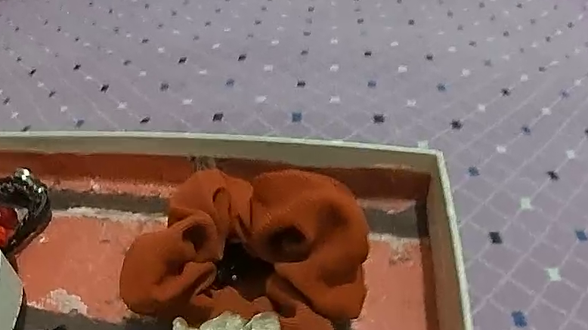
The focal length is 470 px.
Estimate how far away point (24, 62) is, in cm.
41.1
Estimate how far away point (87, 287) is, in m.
0.201
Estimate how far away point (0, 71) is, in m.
0.403
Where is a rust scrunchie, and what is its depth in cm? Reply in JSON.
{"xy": [300, 222], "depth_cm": 14.9}
